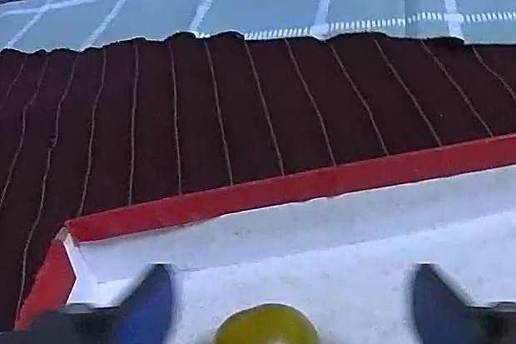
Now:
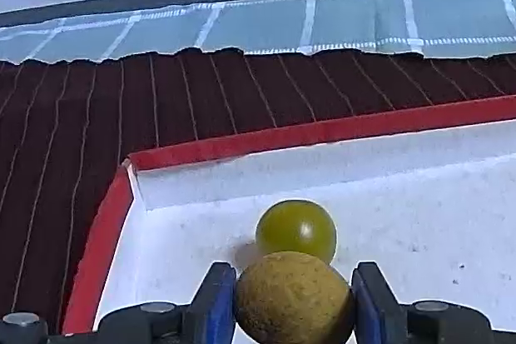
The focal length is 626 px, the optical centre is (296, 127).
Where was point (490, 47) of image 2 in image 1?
out of view
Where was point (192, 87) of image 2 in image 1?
[180, 87]
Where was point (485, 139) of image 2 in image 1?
out of view
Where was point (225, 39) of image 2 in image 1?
[224, 20]
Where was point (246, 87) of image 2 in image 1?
[244, 87]
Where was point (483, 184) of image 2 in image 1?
out of view
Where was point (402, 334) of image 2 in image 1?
on the gripper
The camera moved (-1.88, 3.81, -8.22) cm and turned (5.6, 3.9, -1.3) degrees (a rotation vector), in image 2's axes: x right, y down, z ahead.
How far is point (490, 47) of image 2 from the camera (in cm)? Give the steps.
In image 1: out of view, so can't triangulate
Depth by eye ≈ 45.8 cm
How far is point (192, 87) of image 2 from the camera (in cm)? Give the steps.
In image 1: (180, 87)
Lens distortion: small
With the camera's turn undone = (180, 87) rotated by (-5.6, -3.9, 1.3) degrees = (136, 145)
Shift in y = 145 - 87 = 58 px
Pixels from centre = 145 - 127 = 18 px
Depth = (focal length * move down - pixels from centre * move ahead) / shift = (626 * 3.81 - 18 * (-8.22)) / 58 = (2385.06 - (-147.96)) / 58 = 2533.02 / 58 = 43.7 cm
